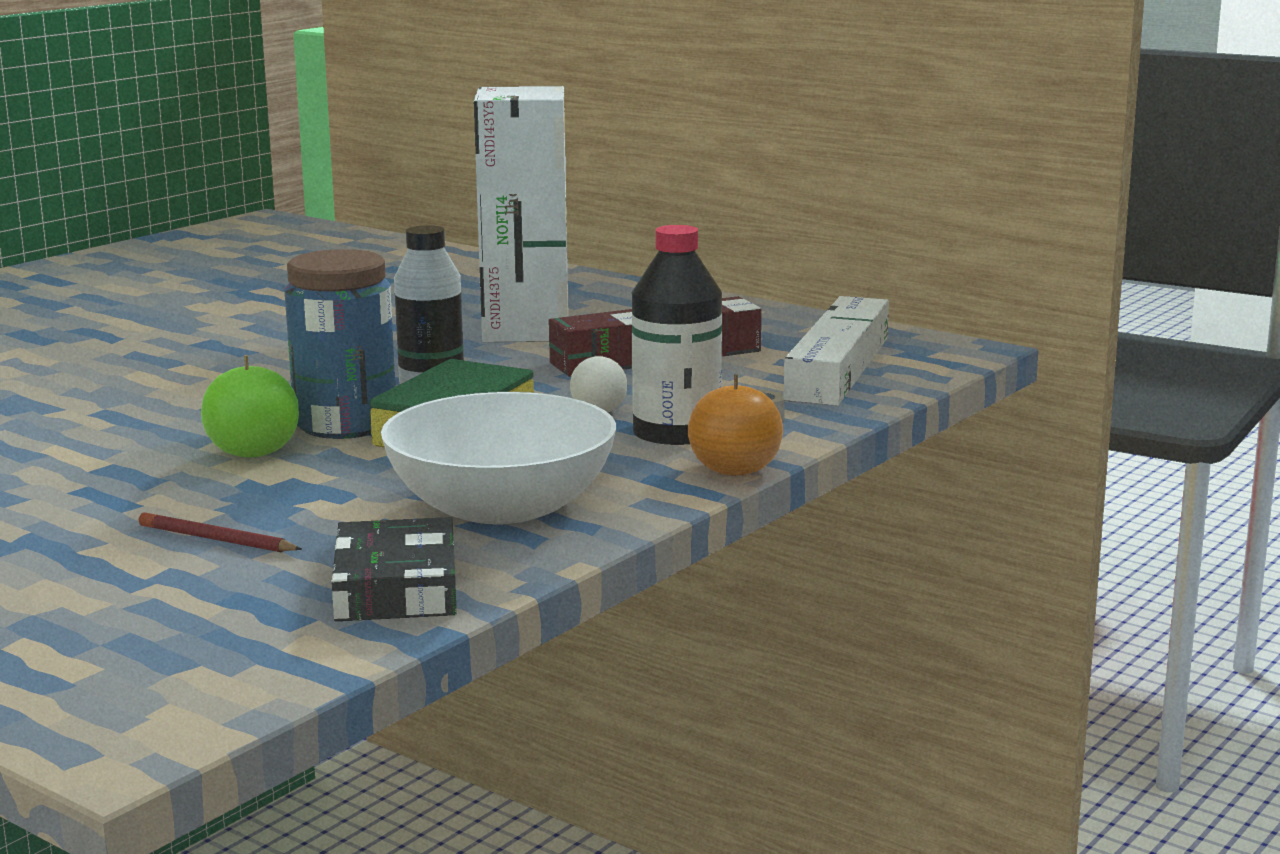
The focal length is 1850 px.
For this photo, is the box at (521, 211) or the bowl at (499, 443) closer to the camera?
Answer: bowl
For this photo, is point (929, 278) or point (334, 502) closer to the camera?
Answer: point (334, 502)
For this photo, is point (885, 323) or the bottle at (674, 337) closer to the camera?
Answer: bottle at (674, 337)
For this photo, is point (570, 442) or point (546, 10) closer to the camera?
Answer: point (570, 442)
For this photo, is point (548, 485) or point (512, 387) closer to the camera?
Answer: point (548, 485)
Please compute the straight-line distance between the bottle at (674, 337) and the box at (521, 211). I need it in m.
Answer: 0.29
